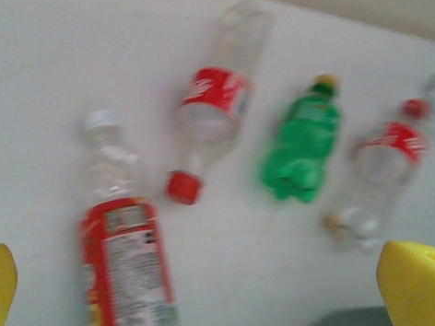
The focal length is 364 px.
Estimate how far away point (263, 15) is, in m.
0.438
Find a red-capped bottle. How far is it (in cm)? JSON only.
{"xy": [212, 104], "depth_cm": 32.4}
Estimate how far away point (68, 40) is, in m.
0.359
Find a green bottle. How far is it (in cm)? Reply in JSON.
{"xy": [303, 141], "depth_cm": 36.0}
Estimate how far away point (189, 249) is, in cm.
32.6
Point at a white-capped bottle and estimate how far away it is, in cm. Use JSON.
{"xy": [125, 261], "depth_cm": 24.4}
